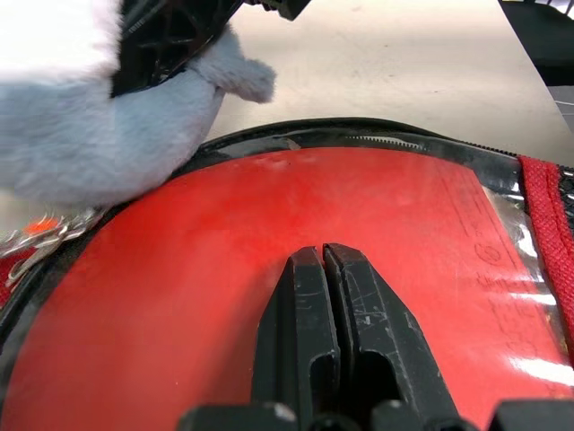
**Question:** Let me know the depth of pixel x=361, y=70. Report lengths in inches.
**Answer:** 8.9 in.

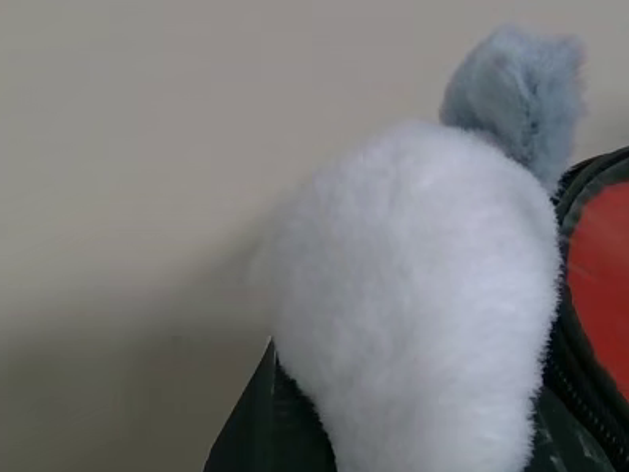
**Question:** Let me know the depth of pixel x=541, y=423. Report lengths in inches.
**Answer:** 2.6 in.

